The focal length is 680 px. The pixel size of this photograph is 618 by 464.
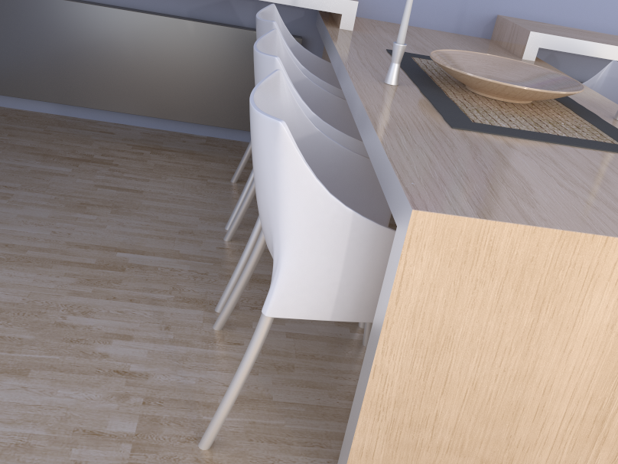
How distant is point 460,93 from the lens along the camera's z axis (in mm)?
2105

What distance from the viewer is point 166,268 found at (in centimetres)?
227

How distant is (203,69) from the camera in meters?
3.30

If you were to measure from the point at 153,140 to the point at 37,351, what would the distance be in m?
1.73

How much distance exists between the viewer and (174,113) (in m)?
3.39

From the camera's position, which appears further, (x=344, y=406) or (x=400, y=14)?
(x=400, y=14)

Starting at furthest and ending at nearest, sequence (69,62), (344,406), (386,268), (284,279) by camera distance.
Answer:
1. (69,62)
2. (344,406)
3. (284,279)
4. (386,268)

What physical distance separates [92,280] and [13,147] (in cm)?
116

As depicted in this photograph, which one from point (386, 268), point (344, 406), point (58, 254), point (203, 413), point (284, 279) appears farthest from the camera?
point (58, 254)

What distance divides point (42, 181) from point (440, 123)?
1698mm

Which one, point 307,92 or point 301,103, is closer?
point 301,103

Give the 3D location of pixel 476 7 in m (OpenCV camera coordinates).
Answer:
(0.83, -1.10, 3.32)

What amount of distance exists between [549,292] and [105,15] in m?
2.60

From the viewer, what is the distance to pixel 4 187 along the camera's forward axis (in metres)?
2.60

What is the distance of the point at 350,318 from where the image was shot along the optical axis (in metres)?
1.47

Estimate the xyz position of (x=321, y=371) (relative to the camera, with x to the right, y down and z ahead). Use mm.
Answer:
(35, 392, 1913)

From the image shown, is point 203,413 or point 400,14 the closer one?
point 203,413

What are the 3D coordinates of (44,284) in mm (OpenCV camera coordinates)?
(-804, 159, 2062)

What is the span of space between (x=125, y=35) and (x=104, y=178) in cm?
80

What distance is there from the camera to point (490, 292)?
4.19ft

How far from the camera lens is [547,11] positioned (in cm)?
335

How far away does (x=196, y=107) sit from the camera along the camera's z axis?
338 centimetres

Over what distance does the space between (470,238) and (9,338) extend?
4.16 ft
